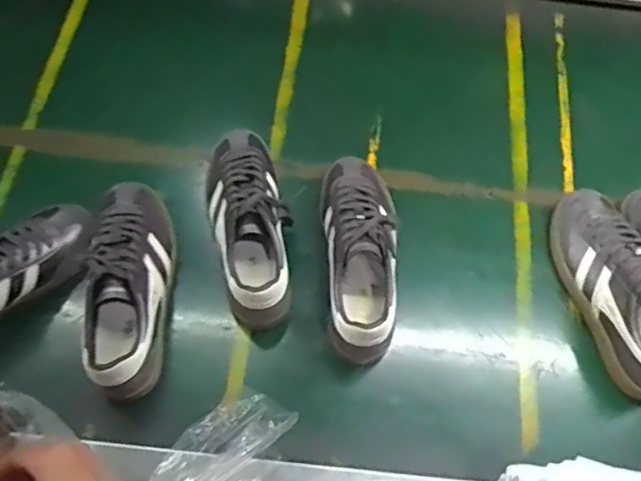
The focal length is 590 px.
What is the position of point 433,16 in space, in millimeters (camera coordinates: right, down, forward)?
(193, -383, 1011)

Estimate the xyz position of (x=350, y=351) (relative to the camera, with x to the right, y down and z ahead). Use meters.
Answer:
(0.035, 0.131, 0.694)

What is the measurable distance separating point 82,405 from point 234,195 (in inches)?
14.41

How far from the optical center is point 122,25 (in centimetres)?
96.3

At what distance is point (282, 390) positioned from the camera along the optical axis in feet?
2.275

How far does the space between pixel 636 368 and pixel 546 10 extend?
1.934 feet

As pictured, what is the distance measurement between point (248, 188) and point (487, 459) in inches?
16.25

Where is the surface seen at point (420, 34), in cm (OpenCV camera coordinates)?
(17.4, -35.8, 103.0)

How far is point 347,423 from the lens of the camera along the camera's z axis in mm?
681

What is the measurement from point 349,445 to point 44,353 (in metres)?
0.409

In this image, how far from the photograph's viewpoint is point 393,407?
688mm

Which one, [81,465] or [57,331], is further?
[57,331]

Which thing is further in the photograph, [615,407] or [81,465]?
[615,407]

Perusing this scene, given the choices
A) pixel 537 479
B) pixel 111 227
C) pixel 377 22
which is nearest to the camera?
pixel 537 479

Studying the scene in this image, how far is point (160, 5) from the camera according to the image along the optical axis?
3.221 feet

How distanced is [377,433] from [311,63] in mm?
698

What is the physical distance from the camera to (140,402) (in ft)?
2.721

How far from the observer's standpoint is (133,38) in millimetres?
994

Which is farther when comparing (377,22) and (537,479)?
(377,22)

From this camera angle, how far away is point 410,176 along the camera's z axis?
826 millimetres

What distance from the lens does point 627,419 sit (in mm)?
713

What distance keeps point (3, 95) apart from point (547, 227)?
115.6cm

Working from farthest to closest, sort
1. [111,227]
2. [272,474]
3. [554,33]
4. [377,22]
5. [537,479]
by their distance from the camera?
[377,22] → [554,33] → [111,227] → [272,474] → [537,479]
